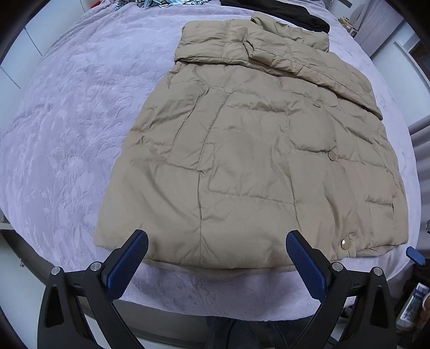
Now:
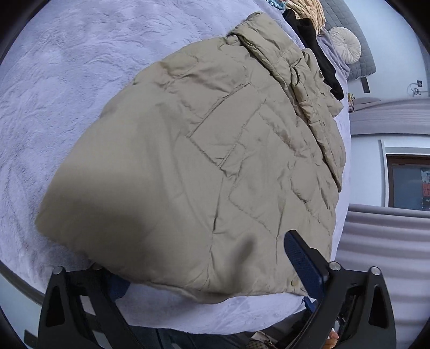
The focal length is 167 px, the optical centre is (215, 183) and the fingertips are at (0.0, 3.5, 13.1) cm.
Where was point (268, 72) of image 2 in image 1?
[222, 65]
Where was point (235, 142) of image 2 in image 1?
[204, 145]
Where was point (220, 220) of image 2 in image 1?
[204, 208]
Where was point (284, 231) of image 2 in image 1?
[302, 193]
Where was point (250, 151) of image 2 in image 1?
[220, 143]
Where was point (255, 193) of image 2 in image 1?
[234, 174]
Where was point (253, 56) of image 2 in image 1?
[202, 64]
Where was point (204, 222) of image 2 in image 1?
[191, 215]
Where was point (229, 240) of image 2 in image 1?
[218, 222]
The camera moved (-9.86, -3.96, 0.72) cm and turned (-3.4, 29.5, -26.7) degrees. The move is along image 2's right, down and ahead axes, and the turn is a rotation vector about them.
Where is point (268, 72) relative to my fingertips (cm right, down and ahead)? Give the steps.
In image 1: (222, 65)
Lens distortion: large, but it has little effect on this depth
Corrected for the turn = (222, 65) rotated by (3.4, -29.5, 26.7) degrees = (194, 43)
Disparity in x = 194 - 268 = -74 px
Pixels from centre = 194 - 215 = -21 px
Depth = (focal length × move right - pixels from centre × move ahead) / disparity = (167 × (-9.86) - (-21) × 0.72) / (-74) = (-1646.62 - (-15.12)) / (-74) = -1631.5 / (-74) = 22.0 cm
Right of the camera ≈ 8.6 cm
Down from the camera ≈ -18.3 cm
From the fingertips = (right, down, depth) - fingertips = (8.6, -18.3, 22.0) - (0.0, 3.5, 13.1) = (8.6, -21.8, 8.9) cm
Between the fingers? no
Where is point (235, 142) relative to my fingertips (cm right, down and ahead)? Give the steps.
In image 1: (204, 145)
Lens distortion: small
Corrected for the turn = (204, 145) rotated by (3.4, -29.5, 26.7) degrees = (135, 105)
Disparity in x = 135 - 235 = -100 px
Pixels from centre = 135 - 215 = -80 px
Depth = (focal length × move right - pixels from centre × move ahead) / disparity = (167 × (-9.86) - (-80) × 0.72) / (-100) = (-1646.62 - (-57.6)) / (-100) = -1589.02 / (-100) = 15.9 cm
Right of the camera = (x - centre x) × depth / focal length = (235 - 215) × 15.9 / 167 = 1.9 cm
Down from the camera = (y - centre y) × depth / focal length = (142 - 183) × 15.9 / 167 = -3.9 cm
From the fingertips = (right, down, depth) - fingertips = (1.9, -3.9, 15.9) - (0.0, 3.5, 13.1) = (1.9, -7.4, 2.8) cm
Between the fingers? no
